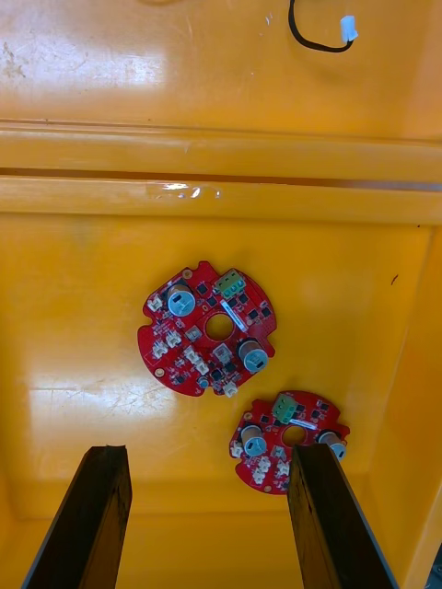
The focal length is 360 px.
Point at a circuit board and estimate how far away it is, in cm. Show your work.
Location: (181, 351)
Edge pixels: (155, 376), (258, 286)
Apparent span = sqrt((258 - 155)^2 + (376 - 286)^2) = 137 px
Actual span: about 9.0 cm
Depth = focal length * actual span / apparent span = 360 * 9.0 / 137 = 23.6 cm
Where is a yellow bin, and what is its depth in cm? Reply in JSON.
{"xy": [115, 152], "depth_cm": 14.5}
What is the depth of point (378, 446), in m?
0.29
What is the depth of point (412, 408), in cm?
25.3
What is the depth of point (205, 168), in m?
0.15
